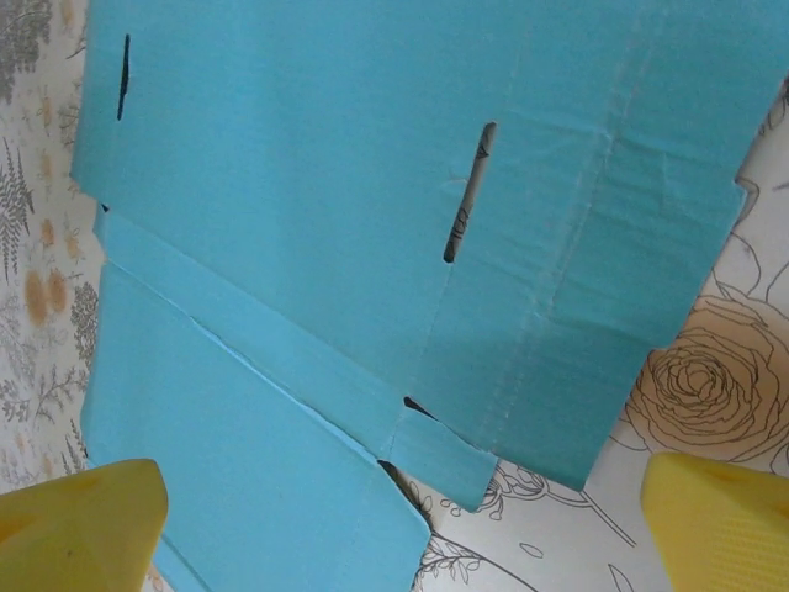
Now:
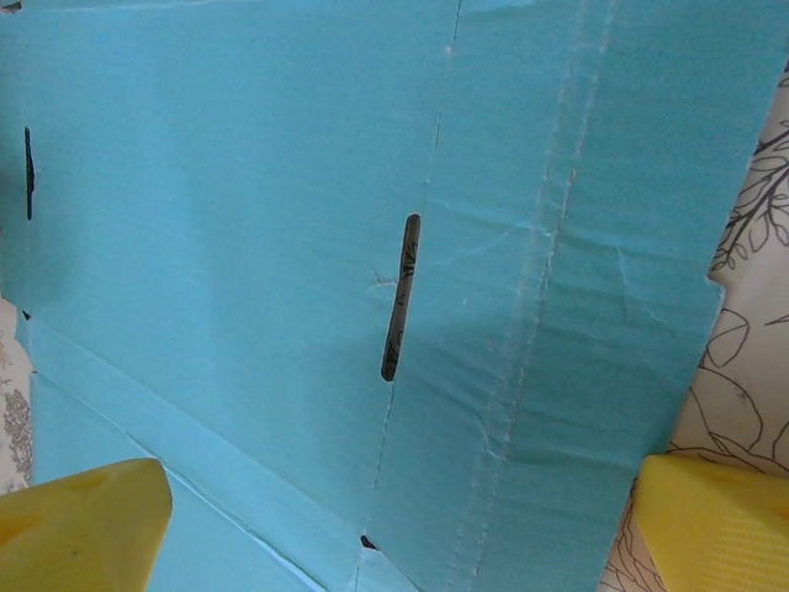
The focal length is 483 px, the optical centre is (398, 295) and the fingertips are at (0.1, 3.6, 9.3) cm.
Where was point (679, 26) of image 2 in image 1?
out of view
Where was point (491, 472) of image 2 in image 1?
[533, 332]
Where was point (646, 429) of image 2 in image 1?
[668, 309]
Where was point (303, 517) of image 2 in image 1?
[353, 384]
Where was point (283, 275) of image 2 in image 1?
[362, 173]
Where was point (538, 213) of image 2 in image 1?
[602, 119]
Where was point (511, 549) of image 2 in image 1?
[541, 395]
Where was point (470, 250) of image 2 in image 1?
[538, 151]
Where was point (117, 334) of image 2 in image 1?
[194, 225]
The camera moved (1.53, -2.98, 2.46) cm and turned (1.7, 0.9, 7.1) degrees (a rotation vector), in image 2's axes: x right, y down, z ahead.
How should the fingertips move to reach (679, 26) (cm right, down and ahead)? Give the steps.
Same point in image 1: out of view, so can't triangulate
Depth ≈ 8.2 cm
Right of the camera = (x - centre x) * depth / focal length = (679 - 398) * 8.2 / 483 = 4.8 cm
Down from the camera = (y - centre y) * depth / focal length = (26 - 295) * 8.2 / 483 = -4.6 cm
Offset = (right, down, depth) - fingertips = (4.8, -4.6, 8.2) - (0.1, 3.6, 9.3) = (4.7, -8.2, -1.1) cm
Is that point where the fingertips would close? no
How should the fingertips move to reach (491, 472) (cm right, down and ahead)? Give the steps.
Same point in image 1: (533, 332)
Lens distortion: small
Corrected for the turn = (533, 332) rotated by (-1.7, -0.9, -7.1) degrees = (530, 330)
Disparity in y = 330 - 472 = -142 px
Pixels from centre = 330 - 295 = 35 px
Depth = (focal length * move down - pixels from centre * move ahead) / disparity = (483 * (-2.98) - 35 * 2.46) / (-142) = (-1439.34 - 86.1) / (-142) = -1525.44 / (-142) = 10.7 cm
Right of the camera = (x - centre x) * depth / focal length = (491 - 398) * 10.7 / 483 = 2.1 cm
Down from the camera = (y - centre y) * depth / focal length = (472 - 295) * 10.7 / 483 = 3.9 cm
Offset = (right, down, depth) - fingertips = (2.1, 3.9, 10.7) - (0.1, 3.6, 9.3) = (2.0, 0.3, 1.4) cm
Is that point where the fingertips would close? maybe
